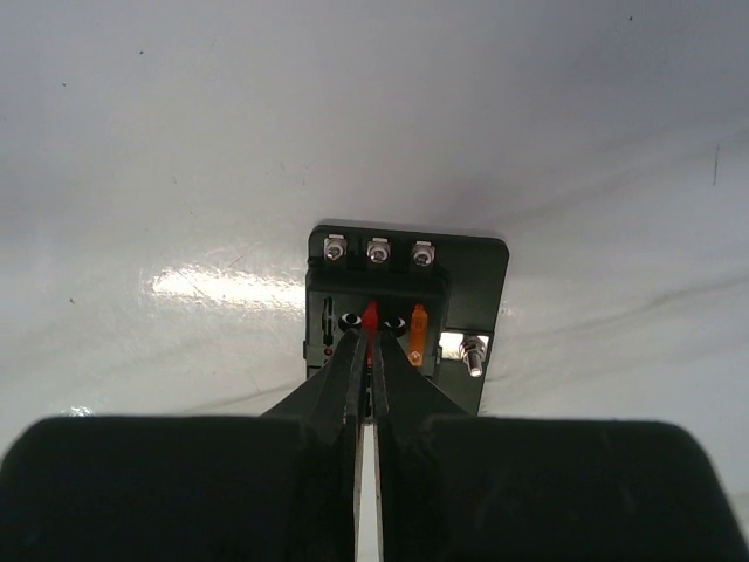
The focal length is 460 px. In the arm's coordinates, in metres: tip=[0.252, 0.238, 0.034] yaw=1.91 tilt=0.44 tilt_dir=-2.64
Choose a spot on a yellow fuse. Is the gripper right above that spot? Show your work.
Yellow fuse: pixel (417, 342)
Spot straight below the gripper: (364, 321)
Offset right in the picture ≈ 0.018 m
Offset up in the picture ≈ -0.006 m
Picture right, in the arm's axes = (cos(yaw), sin(yaw)) = (cos(1.91), sin(1.91)) = (-0.333, 0.943)
Picture up, in the arm's axes = (-sin(yaw), cos(yaw)) = (-0.943, -0.333)
Move = offset right × picture right + offset up × picture up = 0.018 × (-0.333, 0.943) + (-0.006) × (-0.943, -0.333) = (0.000, 0.019) m
New position = tip + move = (0.252, 0.238) + (0.000, 0.019) = (0.252, 0.257) m
Length of the move = √(0.000² + 0.019²) = 0.019 m
Lined up (within 0.02 m)? 0.019 < 0.02, so yes
